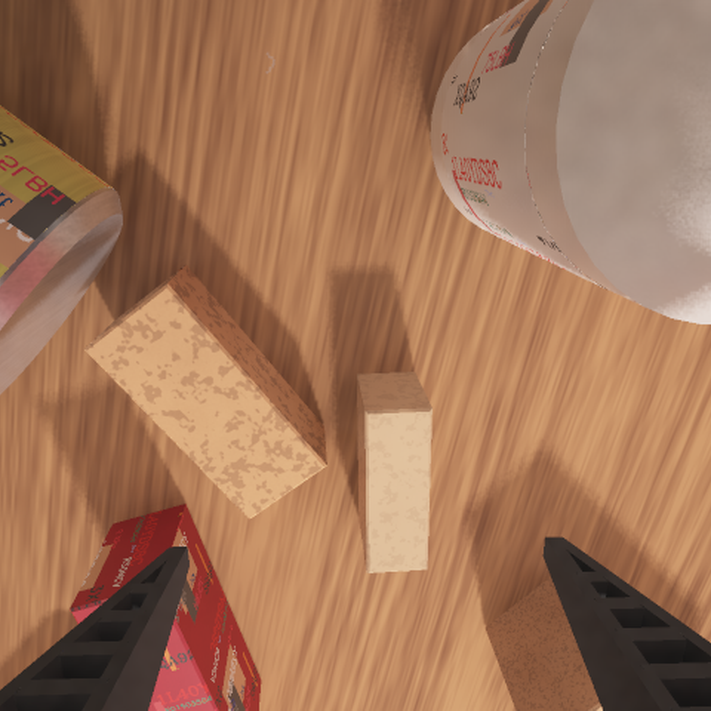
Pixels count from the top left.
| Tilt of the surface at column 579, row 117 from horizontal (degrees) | 54° |
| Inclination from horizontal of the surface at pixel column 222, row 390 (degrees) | 0° |
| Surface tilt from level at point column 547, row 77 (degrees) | 90° |
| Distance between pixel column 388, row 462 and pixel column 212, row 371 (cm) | 5.8 centimetres |
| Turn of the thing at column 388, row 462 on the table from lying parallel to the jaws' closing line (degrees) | 90° |
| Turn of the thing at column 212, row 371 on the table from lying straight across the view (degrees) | 54° |
